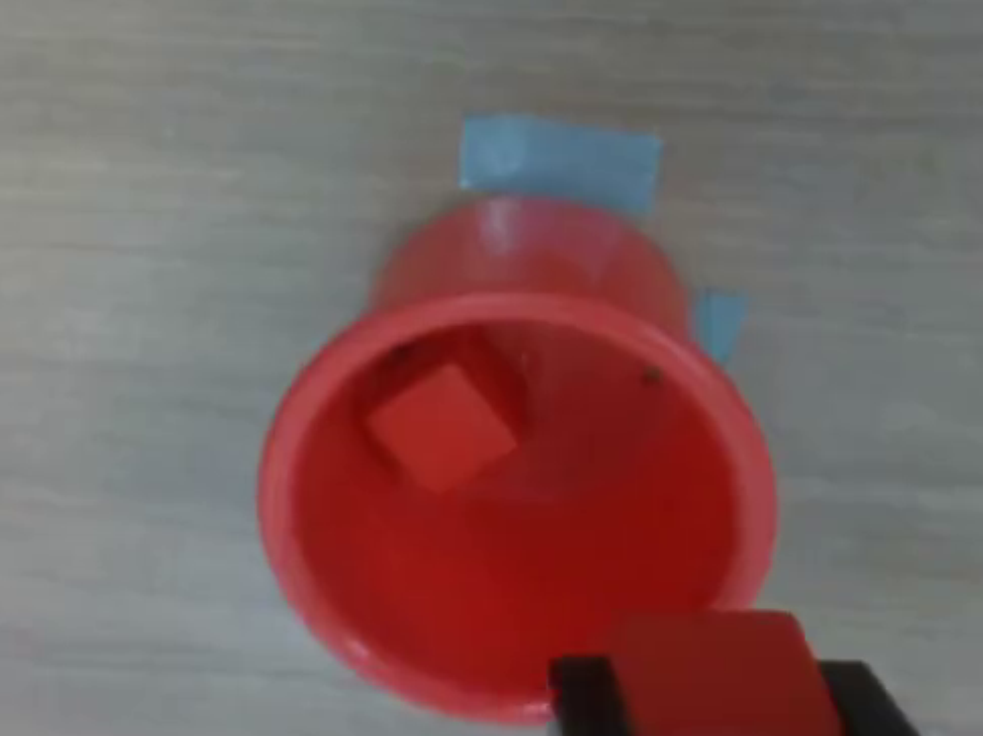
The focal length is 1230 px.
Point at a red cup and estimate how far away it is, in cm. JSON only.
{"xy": [476, 555], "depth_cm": 28.0}
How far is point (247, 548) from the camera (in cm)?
32.6
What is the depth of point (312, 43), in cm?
26.8
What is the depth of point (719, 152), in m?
0.270
